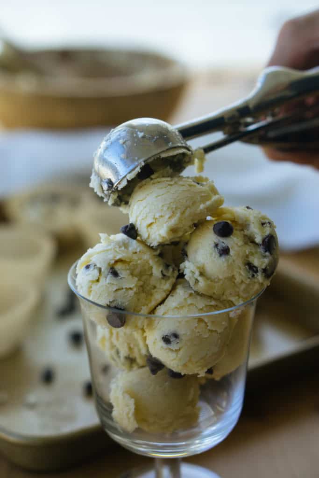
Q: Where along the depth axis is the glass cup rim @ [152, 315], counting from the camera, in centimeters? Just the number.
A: 33.2
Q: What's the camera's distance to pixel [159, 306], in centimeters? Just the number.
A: 35.5
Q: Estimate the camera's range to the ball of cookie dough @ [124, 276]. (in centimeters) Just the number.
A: 35.2
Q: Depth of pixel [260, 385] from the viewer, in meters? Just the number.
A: 0.483
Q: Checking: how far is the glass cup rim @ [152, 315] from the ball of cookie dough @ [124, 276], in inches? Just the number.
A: 1.1
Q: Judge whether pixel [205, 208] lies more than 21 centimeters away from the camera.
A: yep
